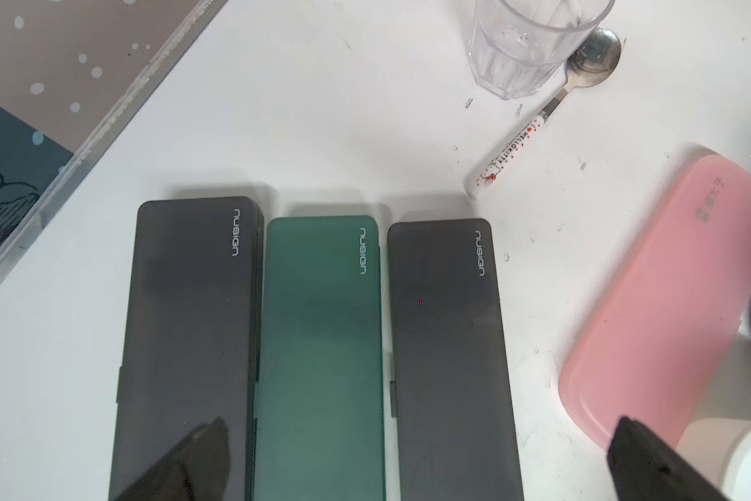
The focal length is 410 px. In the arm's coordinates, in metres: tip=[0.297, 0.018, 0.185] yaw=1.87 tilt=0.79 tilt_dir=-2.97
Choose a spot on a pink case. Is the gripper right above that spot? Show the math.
Pink case: pixel (654, 343)
Going straight down, the gripper lands at: (386, 386)
Gap right in the picture ≈ 0.176 m
Gap up in the picture ≈ 0.022 m
Picture right, in the arm's axes = (cos(yaw), sin(yaw)) = (cos(1.87), sin(1.87)) = (-0.295, 0.956)
Picture up, in the arm's axes = (-sin(yaw), cos(yaw)) = (-0.956, -0.295)
Move = gap right * picture right + gap up * picture up = 0.176 * (-0.295, 0.956) + 0.022 * (-0.956, -0.295) = (-0.073, 0.162) m
Target = tip + move = (0.297, 0.018) + (-0.073, 0.162) = (0.224, 0.180) m
Length of the move = sqrt((-0.073)^2 + 0.162^2) = 0.178 m
Lined up (within 0.02 m)? 0.178 >= 0.02, so no
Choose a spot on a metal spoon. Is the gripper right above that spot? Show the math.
Metal spoon: pixel (593, 62)
Going straight down, the gripper lands at: (386, 386)
Gap right in the picture ≈ 0.156 m
Gap up in the picture ≈ 0.218 m
Picture right, in the arm's axes = (cos(yaw), sin(yaw)) = (cos(1.87), sin(1.87)) = (-0.295, 0.956)
Picture up, in the arm's axes = (-sin(yaw), cos(yaw)) = (-0.956, -0.295)
Move = gap right * picture right + gap up * picture up = 0.156 * (-0.295, 0.956) + 0.218 * (-0.956, -0.295) = (-0.254, 0.085) m
Target = tip + move = (0.297, 0.018) + (-0.254, 0.085) = (0.043, 0.103) m
Length of the move = sqrt((-0.254)^2 + 0.085^2) = 0.268 m
Lined up (within 0.02 m)? 0.268 >= 0.02, so no
